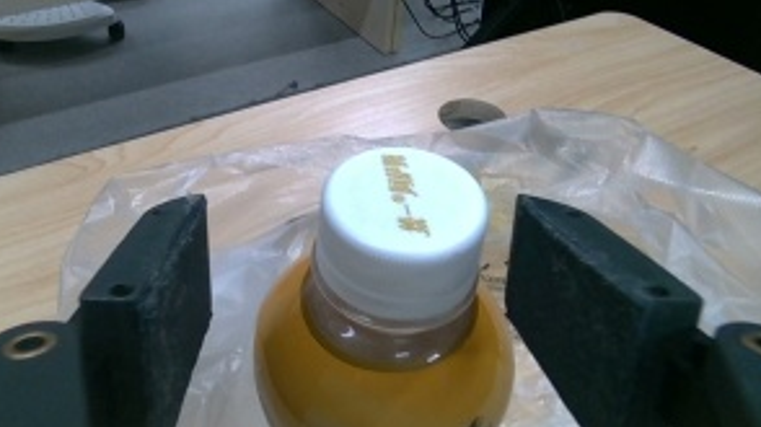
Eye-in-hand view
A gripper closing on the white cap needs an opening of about 1.1 inches.
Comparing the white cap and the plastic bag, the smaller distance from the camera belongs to the white cap.
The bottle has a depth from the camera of 4.0 inches.
